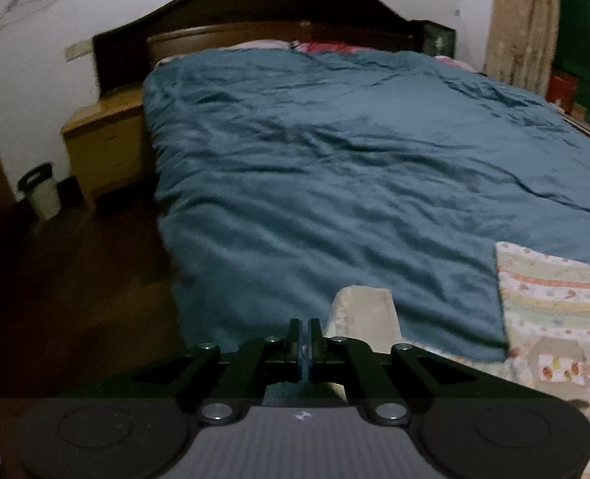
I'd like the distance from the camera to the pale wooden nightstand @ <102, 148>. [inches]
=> ~45.0 inches
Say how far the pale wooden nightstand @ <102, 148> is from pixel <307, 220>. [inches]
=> ~50.4 inches
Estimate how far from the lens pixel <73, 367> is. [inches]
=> ~27.1 inches
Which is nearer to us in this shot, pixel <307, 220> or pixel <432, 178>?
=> Pixel <307, 220>
